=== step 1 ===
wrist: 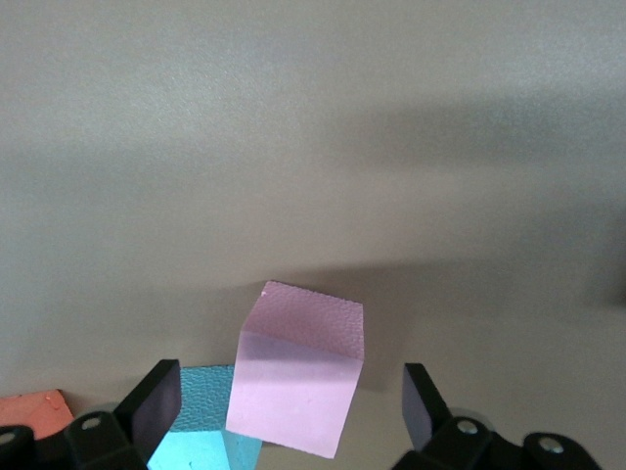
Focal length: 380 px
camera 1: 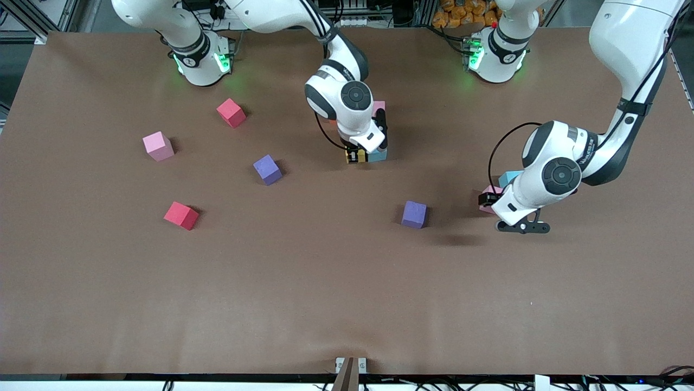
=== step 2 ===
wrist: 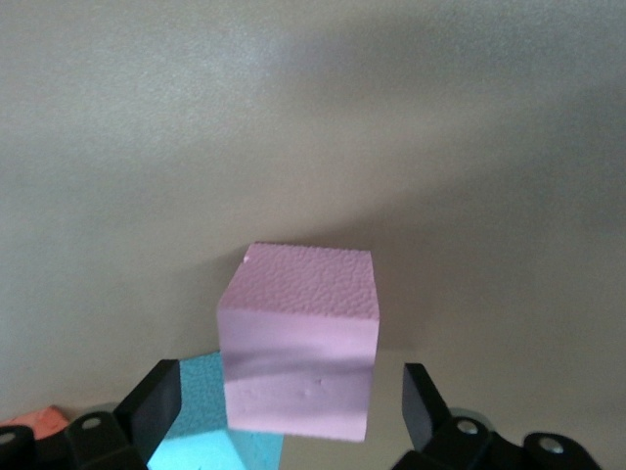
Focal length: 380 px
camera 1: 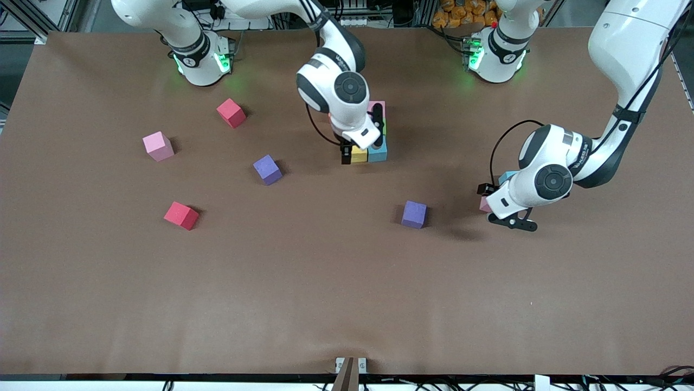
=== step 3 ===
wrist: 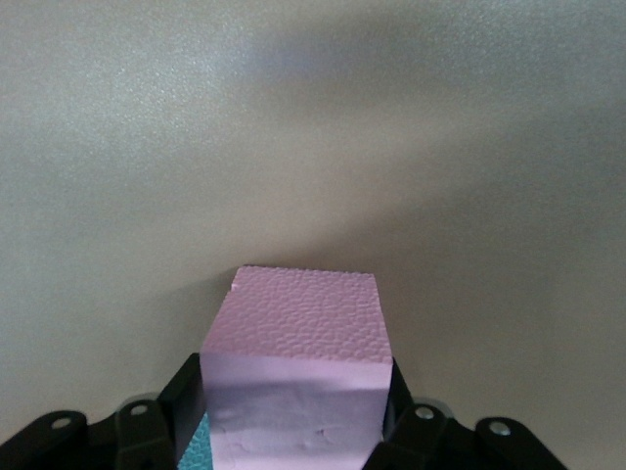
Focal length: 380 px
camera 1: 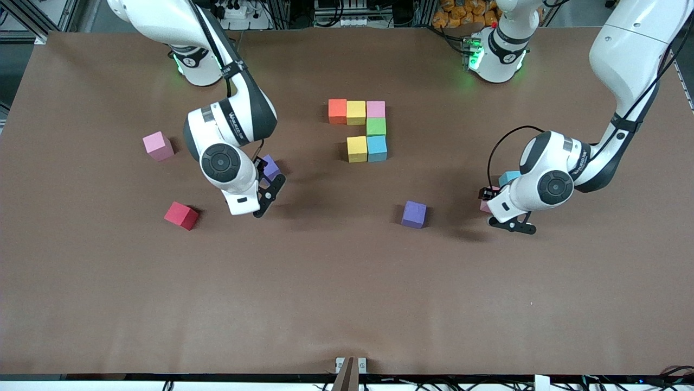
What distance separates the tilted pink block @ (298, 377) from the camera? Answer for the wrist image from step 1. 7.2 inches
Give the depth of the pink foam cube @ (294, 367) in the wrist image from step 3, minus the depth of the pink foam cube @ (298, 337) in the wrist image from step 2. -1.0 inches
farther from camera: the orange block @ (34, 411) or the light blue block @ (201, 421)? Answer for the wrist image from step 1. the orange block
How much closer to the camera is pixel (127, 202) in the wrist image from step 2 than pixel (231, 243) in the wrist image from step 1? 1.7 inches
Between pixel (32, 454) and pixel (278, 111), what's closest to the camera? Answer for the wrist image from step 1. pixel (32, 454)
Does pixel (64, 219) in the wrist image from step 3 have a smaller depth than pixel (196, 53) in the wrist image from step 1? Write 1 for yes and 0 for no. 1
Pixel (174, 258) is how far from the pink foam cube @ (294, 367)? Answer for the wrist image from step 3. 3.3 inches
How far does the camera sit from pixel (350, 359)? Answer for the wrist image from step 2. 5.7 inches
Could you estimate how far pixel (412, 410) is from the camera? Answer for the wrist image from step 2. 5.3 inches
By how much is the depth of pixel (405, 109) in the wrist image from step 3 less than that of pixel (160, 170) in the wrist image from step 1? 2.9 inches
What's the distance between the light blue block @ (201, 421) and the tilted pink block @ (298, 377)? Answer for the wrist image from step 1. 2.7 inches
